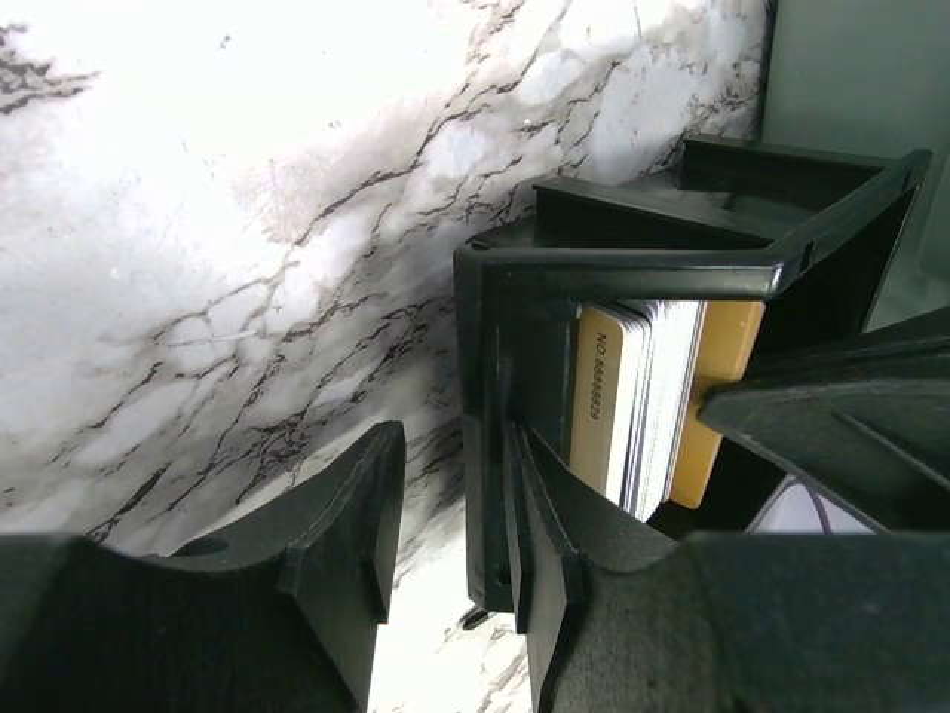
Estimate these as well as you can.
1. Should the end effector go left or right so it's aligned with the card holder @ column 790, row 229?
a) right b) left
a
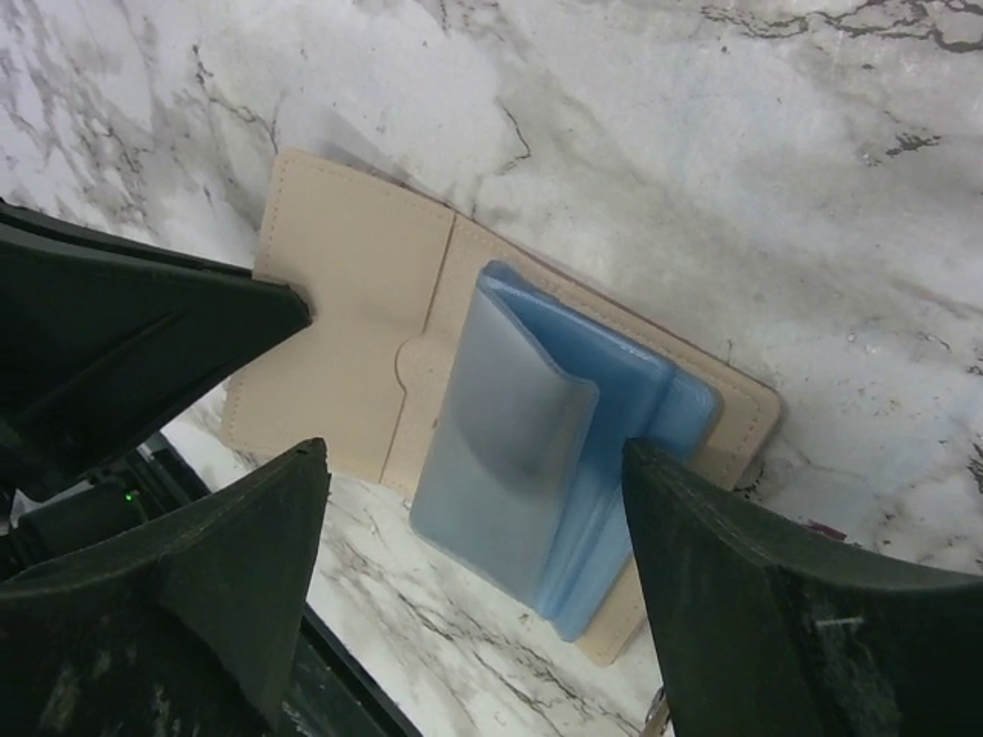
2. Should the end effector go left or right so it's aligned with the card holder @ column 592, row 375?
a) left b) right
b
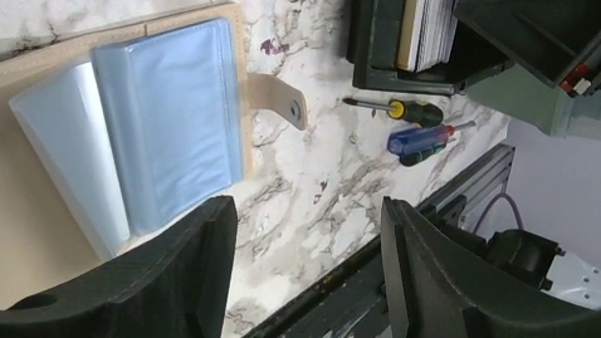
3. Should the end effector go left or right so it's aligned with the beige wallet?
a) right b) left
b
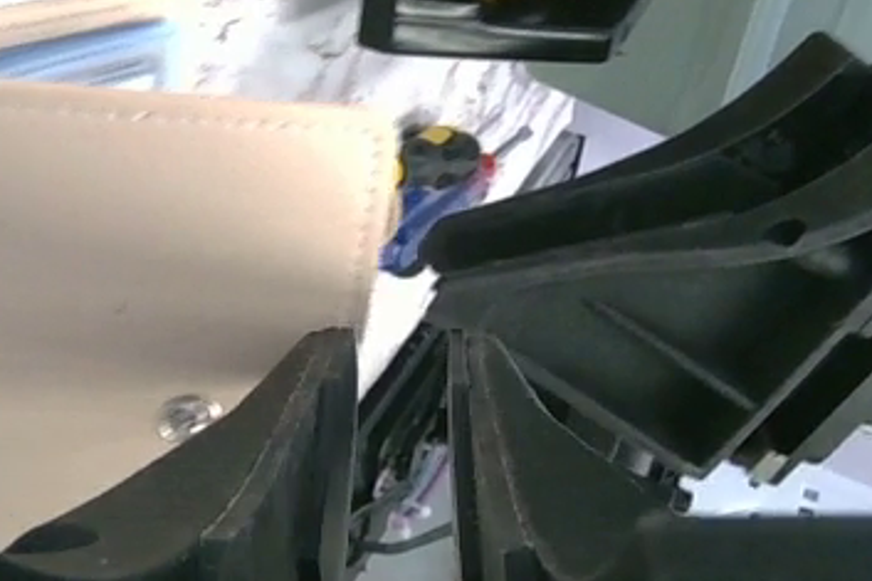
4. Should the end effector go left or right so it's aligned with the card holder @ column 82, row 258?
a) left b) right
a
